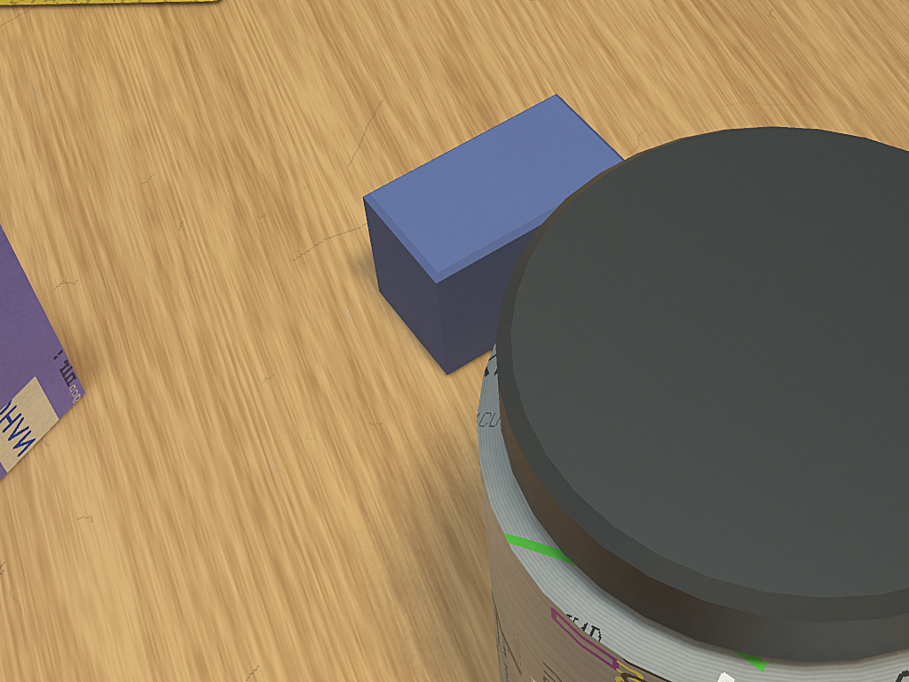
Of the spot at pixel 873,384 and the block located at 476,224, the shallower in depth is the spot at pixel 873,384.
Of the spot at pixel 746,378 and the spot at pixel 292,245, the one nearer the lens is the spot at pixel 746,378.
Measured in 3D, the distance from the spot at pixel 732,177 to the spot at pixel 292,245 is 6 inches.
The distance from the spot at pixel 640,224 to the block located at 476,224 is 4 inches.
